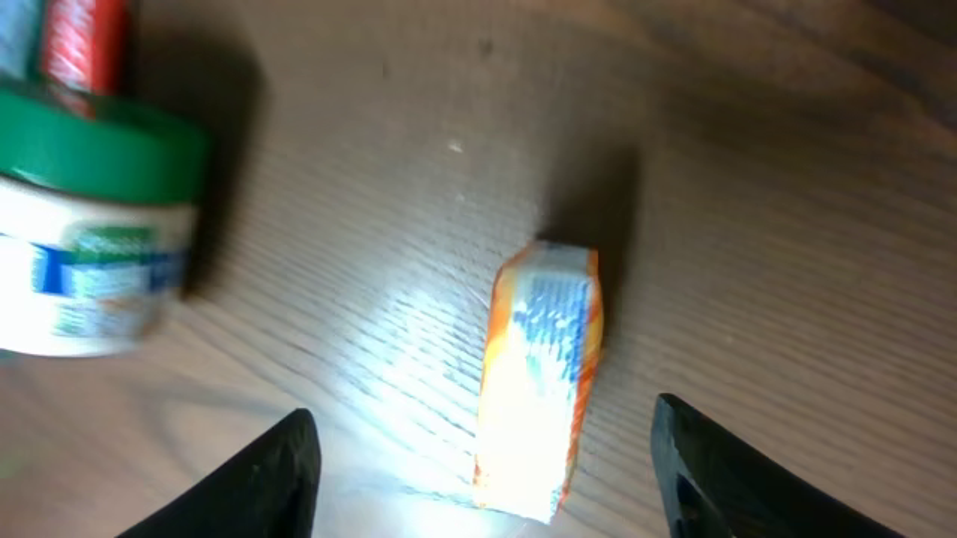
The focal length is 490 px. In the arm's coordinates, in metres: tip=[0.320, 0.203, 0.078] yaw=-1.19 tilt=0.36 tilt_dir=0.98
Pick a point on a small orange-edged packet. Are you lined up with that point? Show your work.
Small orange-edged packet: pixel (543, 344)
Where the gripper would land: (502, 379)
Error right in the picture ≈ 0.012 m
Error up in the picture ≈ 0.010 m
Picture right, in the arm's axes = (cos(yaw), sin(yaw)) = (cos(-1.19), sin(-1.19)) = (0.372, -0.928)
Picture up, in the arm's axes = (-sin(yaw), cos(yaw)) = (0.928, 0.372)
Move = error right * picture right + error up * picture up = 0.012 * (0.372, -0.928) + 0.010 * (0.928, 0.372) = (0.014, -0.007) m
Goal = tip + move = (0.320, 0.203) + (0.014, -0.007) = (0.334, 0.196) m
Length of the move = sqrt(0.014^2 + (-0.007)^2) = 0.016 m
Lined up (within 0.02 m)? 0.016 < 0.02, so yes
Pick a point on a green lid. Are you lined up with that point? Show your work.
Green lid: pixel (97, 148)
Where the gripper would land: (502, 379)
Error right in the picture ≈ -0.123 m
Error up in the picture ≈ 0.063 m
Picture right, in the arm's axes = (cos(yaw), sin(yaw)) = (cos(-1.19), sin(-1.19)) = (0.372, -0.928)
Picture up, in the arm's axes = (-sin(yaw), cos(yaw)) = (0.928, 0.372)
Move = error right * picture right + error up * picture up = -0.123 * (0.372, -0.928) + 0.063 * (0.928, 0.372) = (0.013, 0.138) m
Goal = tip + move = (0.320, 0.203) + (0.013, 0.138) = (0.333, 0.341) m
Length of the move = sqrt(0.013^2 + 0.138^2) = 0.139 m
Lined up (within 0.02 m)? 0.139 >= 0.02, so no
